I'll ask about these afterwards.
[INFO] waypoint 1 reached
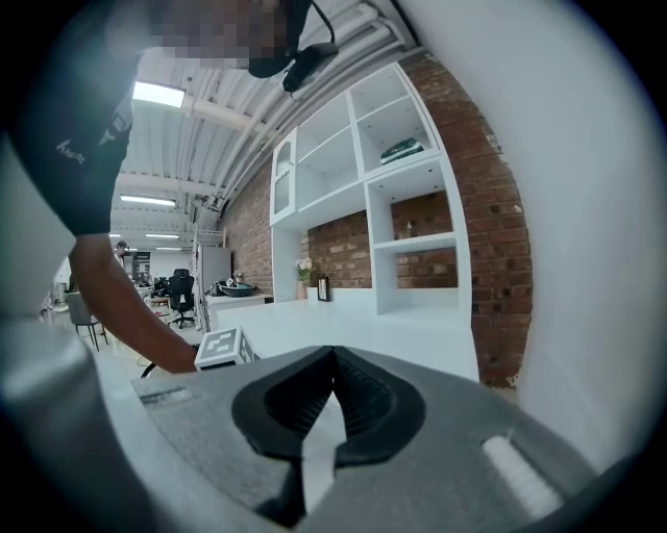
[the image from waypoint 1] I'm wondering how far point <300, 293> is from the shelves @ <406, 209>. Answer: 88.1 centimeters
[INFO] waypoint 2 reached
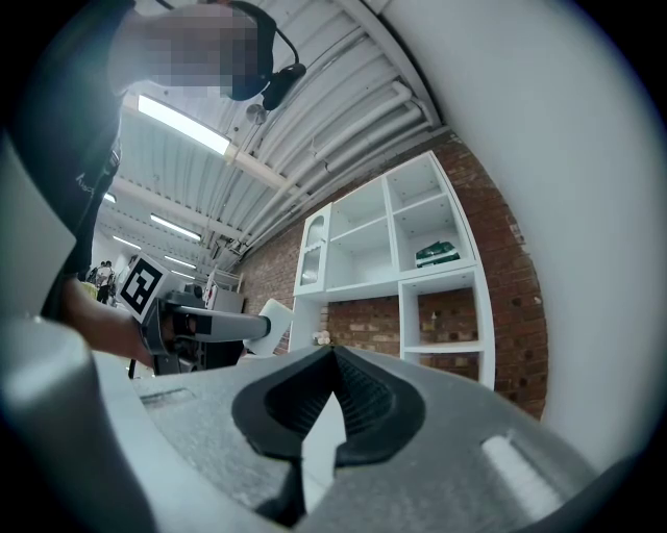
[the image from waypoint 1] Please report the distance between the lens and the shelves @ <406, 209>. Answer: 75.9 centimeters
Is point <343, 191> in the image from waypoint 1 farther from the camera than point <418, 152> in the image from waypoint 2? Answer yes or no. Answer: no
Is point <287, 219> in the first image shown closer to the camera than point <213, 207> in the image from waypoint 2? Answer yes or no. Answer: yes
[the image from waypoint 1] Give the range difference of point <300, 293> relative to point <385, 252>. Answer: 52.7 centimeters
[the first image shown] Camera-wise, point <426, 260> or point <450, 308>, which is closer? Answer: point <450, 308>
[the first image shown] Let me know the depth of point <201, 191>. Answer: 265.7 centimeters
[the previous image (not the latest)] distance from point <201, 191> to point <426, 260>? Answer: 420.3 centimeters
